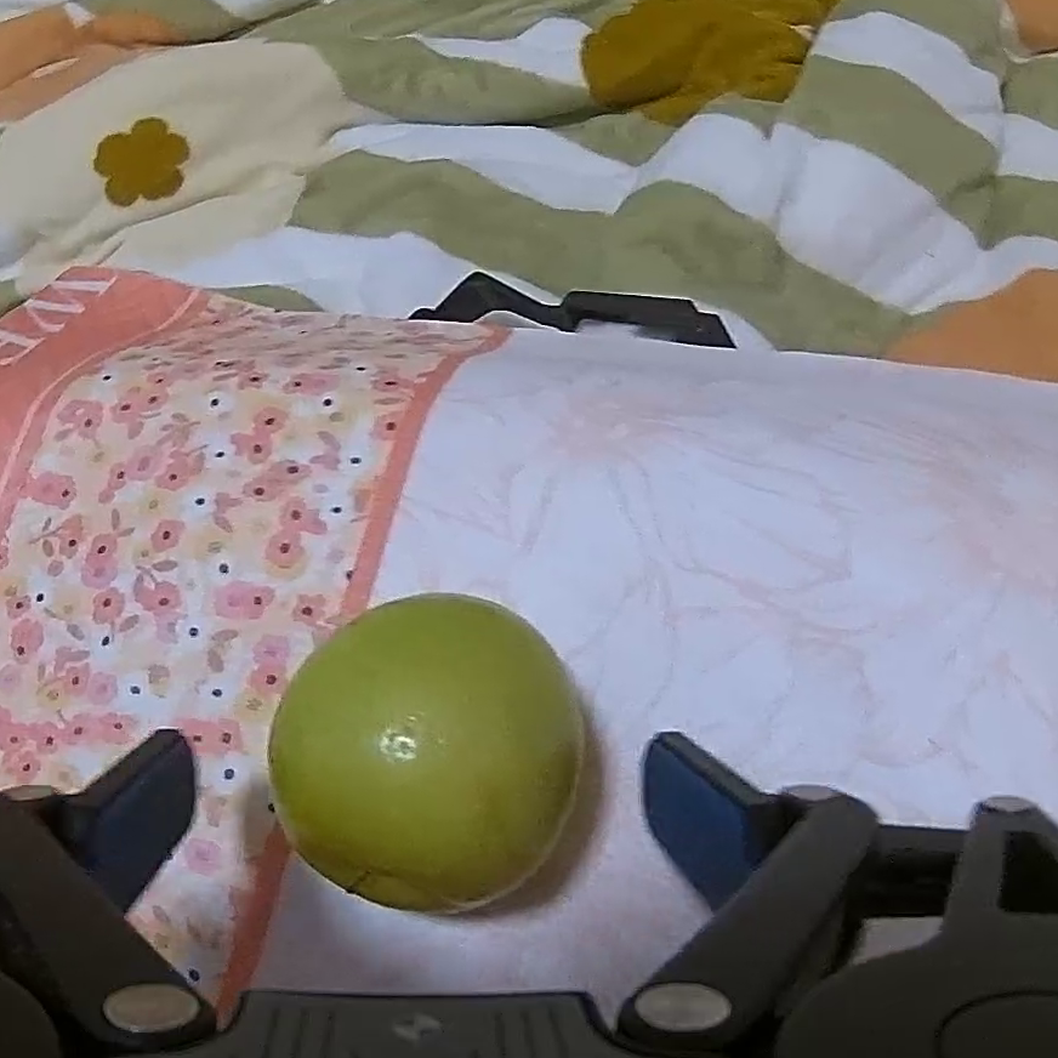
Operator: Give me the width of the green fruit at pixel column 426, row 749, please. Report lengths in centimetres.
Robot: 5.2 centimetres
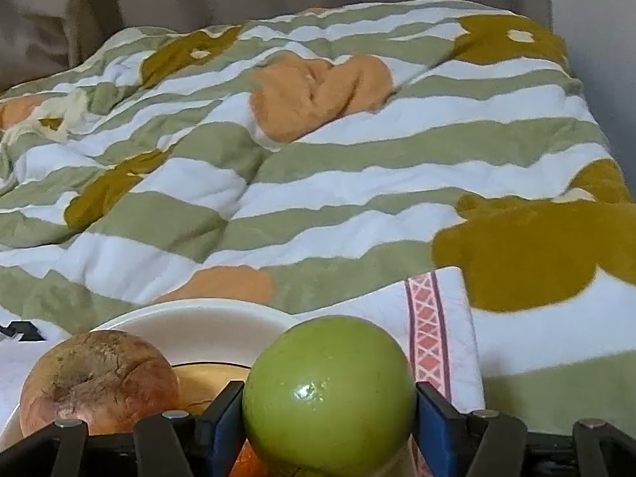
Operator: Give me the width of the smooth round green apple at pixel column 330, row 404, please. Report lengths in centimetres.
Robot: 4.7 centimetres
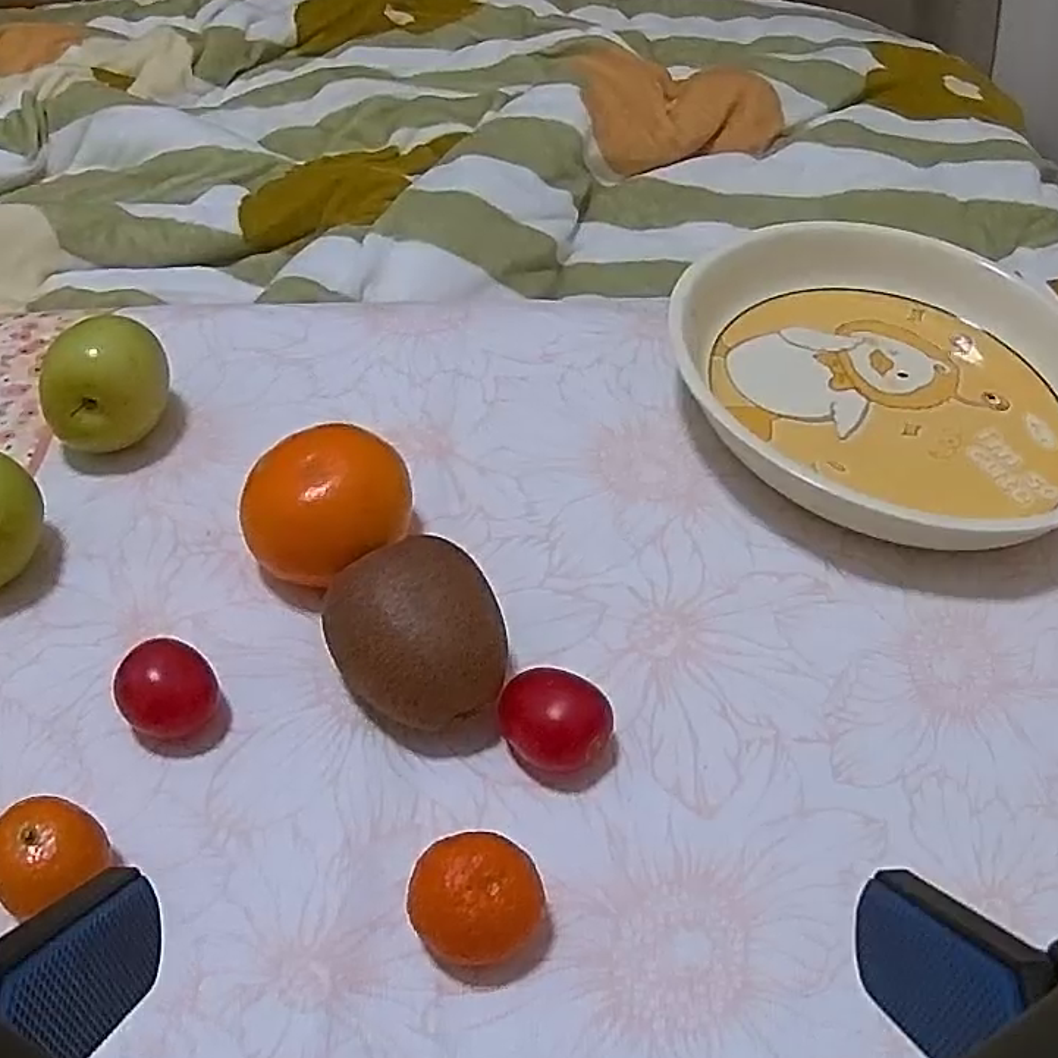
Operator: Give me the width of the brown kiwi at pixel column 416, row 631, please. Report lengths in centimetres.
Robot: 5.2 centimetres
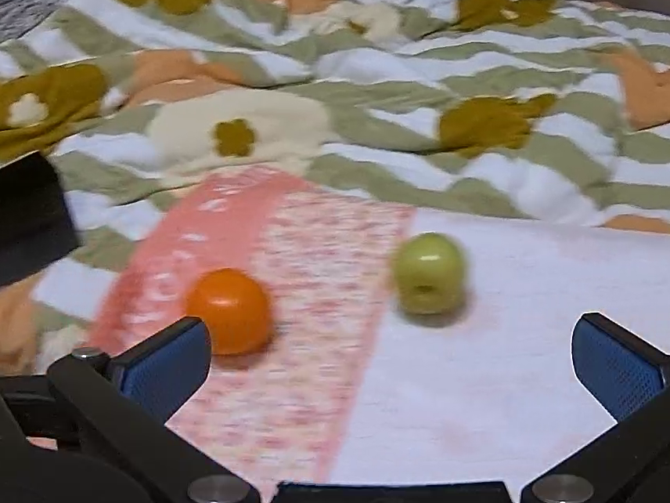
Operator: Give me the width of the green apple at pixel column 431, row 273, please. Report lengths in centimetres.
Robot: 4.8 centimetres
